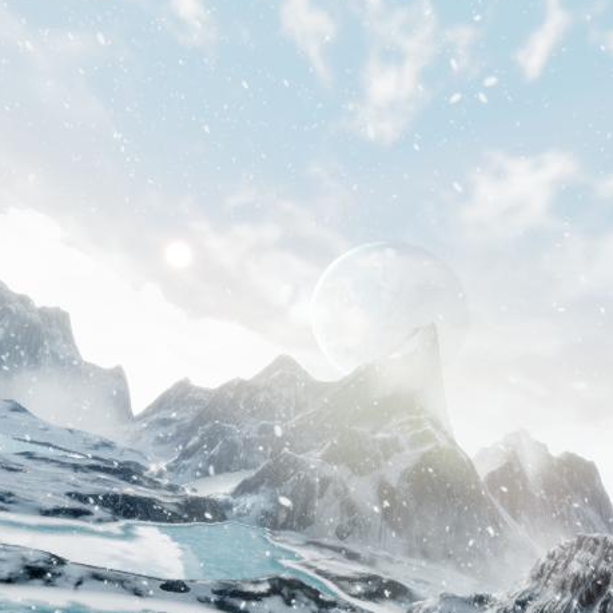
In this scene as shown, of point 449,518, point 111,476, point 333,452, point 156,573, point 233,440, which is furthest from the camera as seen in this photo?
point 233,440

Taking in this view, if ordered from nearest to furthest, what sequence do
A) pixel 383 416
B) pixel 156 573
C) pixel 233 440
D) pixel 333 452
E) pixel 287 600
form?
pixel 287 600 → pixel 156 573 → pixel 333 452 → pixel 233 440 → pixel 383 416

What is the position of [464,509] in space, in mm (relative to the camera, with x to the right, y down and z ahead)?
(14037, 18362, 35242)

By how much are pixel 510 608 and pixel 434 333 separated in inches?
2347

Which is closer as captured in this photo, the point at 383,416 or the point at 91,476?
the point at 91,476

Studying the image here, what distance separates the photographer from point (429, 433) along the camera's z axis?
46453 mm

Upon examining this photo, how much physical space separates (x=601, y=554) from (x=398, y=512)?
22423mm

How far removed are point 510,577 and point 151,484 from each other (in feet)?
96.8

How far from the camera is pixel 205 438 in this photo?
4794 centimetres

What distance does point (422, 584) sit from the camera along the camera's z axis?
21.7 metres

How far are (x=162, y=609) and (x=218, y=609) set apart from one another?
149 cm

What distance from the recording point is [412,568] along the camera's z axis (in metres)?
26.5

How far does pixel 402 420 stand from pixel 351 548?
2639 cm

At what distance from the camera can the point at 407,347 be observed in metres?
70.3

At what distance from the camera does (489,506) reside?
1501 inches

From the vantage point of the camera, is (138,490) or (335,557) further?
(138,490)

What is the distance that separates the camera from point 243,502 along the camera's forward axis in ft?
103

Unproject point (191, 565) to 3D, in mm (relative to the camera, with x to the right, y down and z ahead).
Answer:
(-4415, 10256, 16040)

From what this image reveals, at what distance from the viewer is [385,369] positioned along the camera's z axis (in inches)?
2559

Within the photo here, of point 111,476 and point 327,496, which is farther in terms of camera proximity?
point 327,496

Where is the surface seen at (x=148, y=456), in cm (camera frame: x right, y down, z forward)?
(-2385, 2375, 6541)

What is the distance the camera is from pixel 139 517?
2120 cm

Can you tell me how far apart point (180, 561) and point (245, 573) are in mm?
2636
